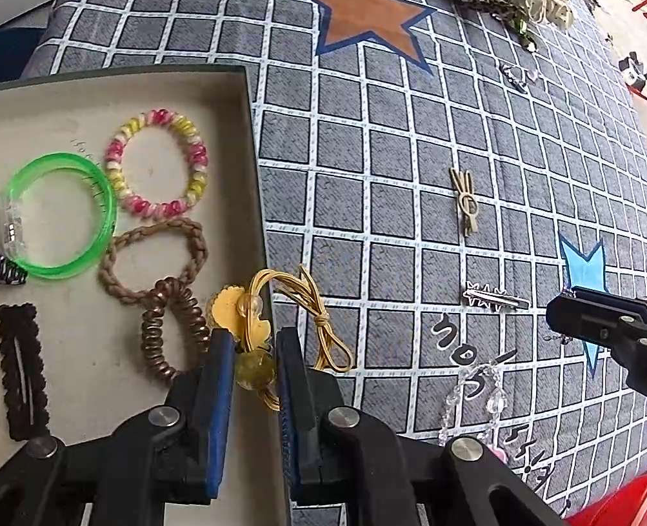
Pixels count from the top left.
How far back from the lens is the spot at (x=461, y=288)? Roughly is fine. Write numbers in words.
Eleven inches
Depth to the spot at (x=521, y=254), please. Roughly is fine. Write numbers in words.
Twelve inches
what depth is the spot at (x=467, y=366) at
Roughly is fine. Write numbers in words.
Eleven inches
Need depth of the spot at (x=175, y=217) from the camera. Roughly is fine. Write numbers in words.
Nine inches
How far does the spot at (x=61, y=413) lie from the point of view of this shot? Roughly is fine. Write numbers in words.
Seven inches
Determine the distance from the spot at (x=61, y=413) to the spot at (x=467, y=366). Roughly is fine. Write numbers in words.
Eleven inches
